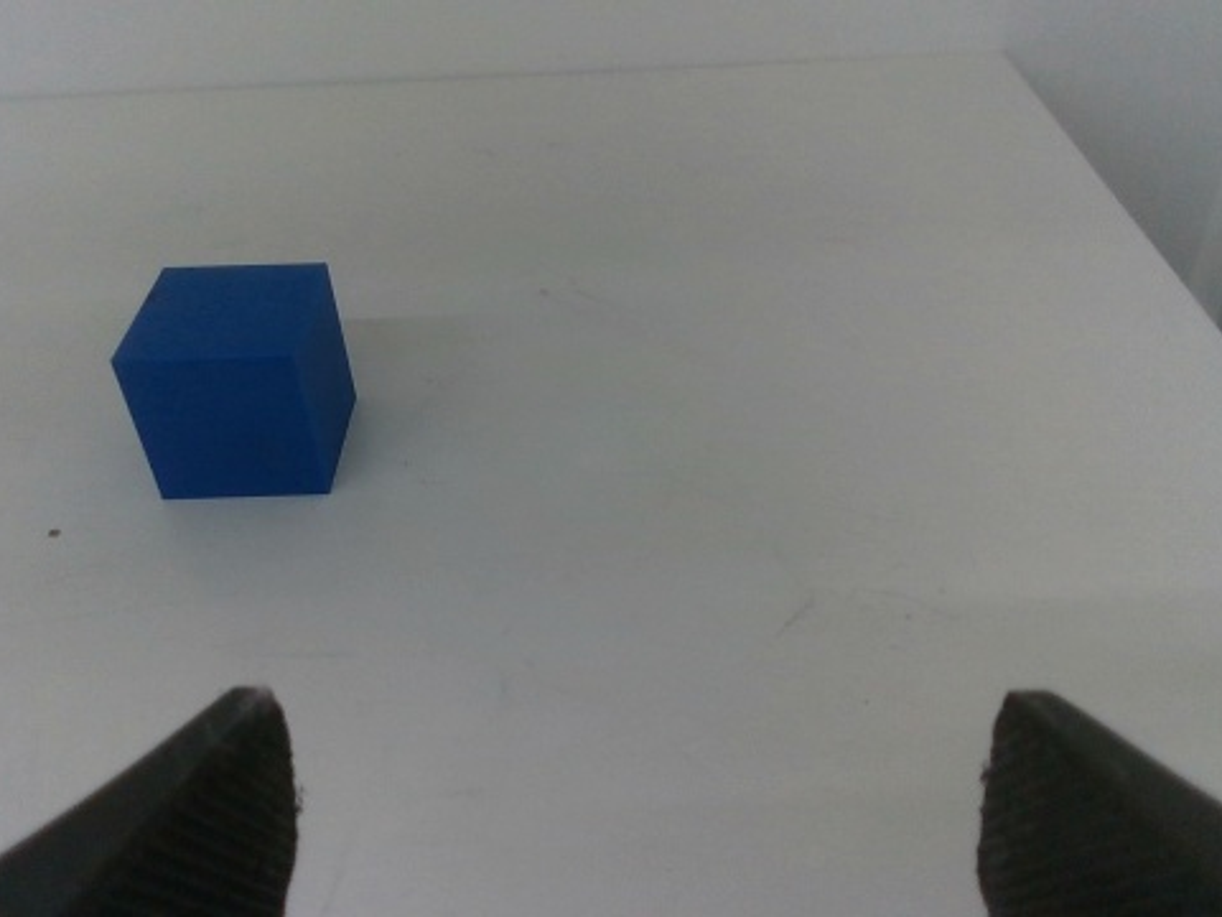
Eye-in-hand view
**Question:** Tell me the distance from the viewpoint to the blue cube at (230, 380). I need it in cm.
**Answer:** 32.1

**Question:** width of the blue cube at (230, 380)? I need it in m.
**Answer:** 0.072

